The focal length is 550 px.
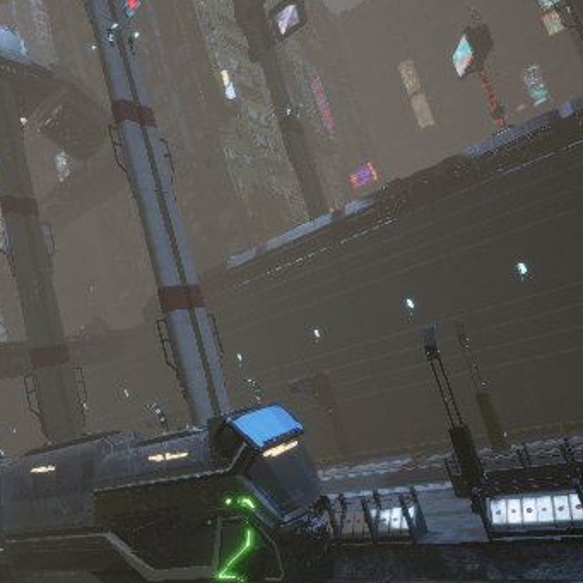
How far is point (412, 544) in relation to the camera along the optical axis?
52.5 ft

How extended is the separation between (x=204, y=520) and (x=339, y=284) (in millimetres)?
19363

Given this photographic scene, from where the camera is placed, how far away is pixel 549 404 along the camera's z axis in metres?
28.0

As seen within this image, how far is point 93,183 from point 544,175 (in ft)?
117

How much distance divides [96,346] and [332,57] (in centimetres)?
5720

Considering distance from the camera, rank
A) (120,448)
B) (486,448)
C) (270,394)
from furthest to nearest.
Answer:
(120,448) → (270,394) → (486,448)

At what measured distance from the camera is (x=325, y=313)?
33.8m

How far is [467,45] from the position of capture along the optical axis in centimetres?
3880

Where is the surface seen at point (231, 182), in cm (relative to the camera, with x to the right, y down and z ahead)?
(-594, -1034, 5099)

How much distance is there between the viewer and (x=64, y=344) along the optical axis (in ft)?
96.2

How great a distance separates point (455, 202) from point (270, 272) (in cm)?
1180

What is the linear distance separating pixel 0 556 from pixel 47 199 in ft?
116

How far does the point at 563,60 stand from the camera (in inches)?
3139

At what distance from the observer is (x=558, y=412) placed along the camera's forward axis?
27.9m

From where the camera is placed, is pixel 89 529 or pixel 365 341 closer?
pixel 89 529

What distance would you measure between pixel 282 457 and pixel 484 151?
19.9m

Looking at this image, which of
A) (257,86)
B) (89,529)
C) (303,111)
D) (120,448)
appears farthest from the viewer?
(303,111)

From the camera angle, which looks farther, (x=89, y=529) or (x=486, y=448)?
(x=486, y=448)

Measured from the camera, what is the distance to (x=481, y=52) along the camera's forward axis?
38.9m

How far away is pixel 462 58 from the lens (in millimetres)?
40179

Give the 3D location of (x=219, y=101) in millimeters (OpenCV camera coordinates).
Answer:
(-7144, -18167, 51448)

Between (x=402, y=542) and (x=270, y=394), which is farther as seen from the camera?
(x=270, y=394)

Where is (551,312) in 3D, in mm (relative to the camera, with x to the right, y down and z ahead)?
(11759, 911, 27699)
